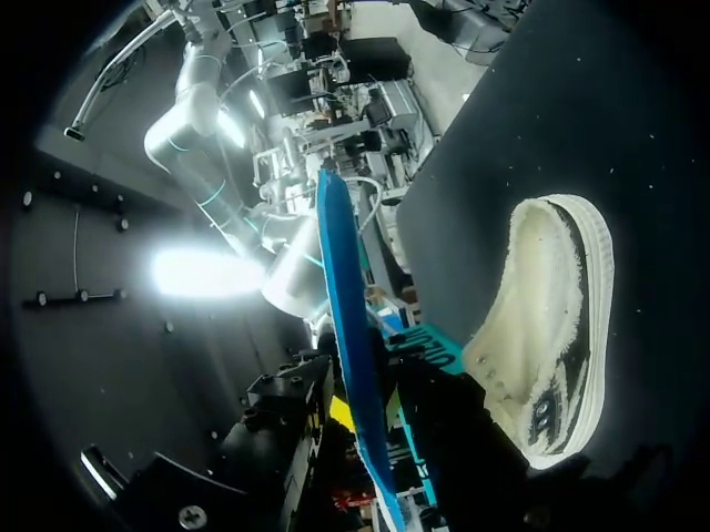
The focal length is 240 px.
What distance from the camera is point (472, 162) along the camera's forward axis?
237 mm

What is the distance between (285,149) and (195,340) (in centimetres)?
220.0

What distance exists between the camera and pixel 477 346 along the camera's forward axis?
0.17m

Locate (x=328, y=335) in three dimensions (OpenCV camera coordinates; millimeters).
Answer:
(-39, 60, 228)

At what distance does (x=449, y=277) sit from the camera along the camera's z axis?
41.9 cm

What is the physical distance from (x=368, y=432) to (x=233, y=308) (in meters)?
3.77

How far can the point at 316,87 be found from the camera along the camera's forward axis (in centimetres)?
158.3

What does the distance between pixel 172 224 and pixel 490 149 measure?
2.92m

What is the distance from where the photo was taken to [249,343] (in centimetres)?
342.2

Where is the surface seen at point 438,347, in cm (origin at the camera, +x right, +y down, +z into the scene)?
(15.4, 15.5, 47.5)

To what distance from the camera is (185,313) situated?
1.98 m

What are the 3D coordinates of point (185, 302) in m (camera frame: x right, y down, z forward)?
(-2.015, 0.290, 2.013)

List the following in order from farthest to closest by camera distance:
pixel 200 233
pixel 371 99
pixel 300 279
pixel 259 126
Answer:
1. pixel 259 126
2. pixel 200 233
3. pixel 371 99
4. pixel 300 279

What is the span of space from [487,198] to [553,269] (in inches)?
5.83

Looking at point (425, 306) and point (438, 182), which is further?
point (425, 306)

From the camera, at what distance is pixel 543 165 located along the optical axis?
0.14m

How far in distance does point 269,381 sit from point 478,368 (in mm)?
164

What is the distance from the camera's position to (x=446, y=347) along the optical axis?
461mm

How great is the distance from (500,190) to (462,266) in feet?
0.55

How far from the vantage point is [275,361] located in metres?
4.19

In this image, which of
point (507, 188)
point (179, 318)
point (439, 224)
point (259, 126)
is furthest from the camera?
point (259, 126)

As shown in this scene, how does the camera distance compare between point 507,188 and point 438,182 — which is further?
point 438,182

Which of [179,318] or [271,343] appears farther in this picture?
[271,343]
